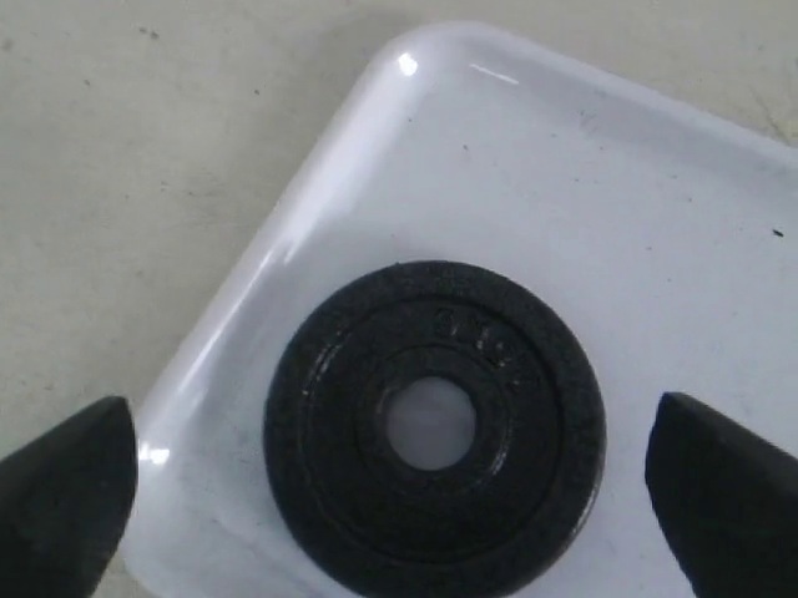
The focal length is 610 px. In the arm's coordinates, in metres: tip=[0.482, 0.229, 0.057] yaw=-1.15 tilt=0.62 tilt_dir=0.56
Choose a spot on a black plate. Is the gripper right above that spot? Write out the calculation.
Black plate: at (338, 425)
Going straight down, the gripper lands at: (406, 437)
Gap right in the image: about -0.016 m
Gap up in the image: about 0.003 m
Image right, in the arm's axes = (cos(yaw), sin(yaw)) = (cos(-1.15), sin(-1.15)) = (0.408, -0.913)
Image up, in the arm's axes = (-sin(yaw), cos(yaw)) = (0.913, 0.408)
Move = gap right * image right + gap up * image up = -0.016 * (0.408, -0.913) + 0.003 * (0.913, 0.408) = (-0.004, 0.016) m
Target = tip + move = (0.482, 0.229) + (-0.004, 0.016) = (0.478, 0.245) m
Distance to move = sqrt((-0.004)^2 + 0.016^2) = 0.016 m
Lined up (within 0.02 m)? 0.016 < 0.02, so yes
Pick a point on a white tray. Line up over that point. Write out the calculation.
White tray: at (524, 163)
Going straight down, the gripper lands at: (406, 437)
Gap right in the image: about 0.034 m
Gap up in the image: about 0.081 m
Image right, in the arm's axes = (cos(yaw), sin(yaw)) = (cos(-1.15), sin(-1.15)) = (0.408, -0.913)
Image up, in the arm's axes = (-sin(yaw), cos(yaw)) = (0.913, 0.408)
Move = gap right * image right + gap up * image up = 0.034 * (0.408, -0.913) + 0.081 * (0.913, 0.408) = (0.088, 0.002) m
Target = tip + move = (0.482, 0.229) + (0.088, 0.002) = (0.570, 0.231) m
Distance to move = sqrt(0.088^2 + 0.002^2) = 0.088 m
Lined up to begin with (within 0.02 m)? 0.088 >= 0.02, so no
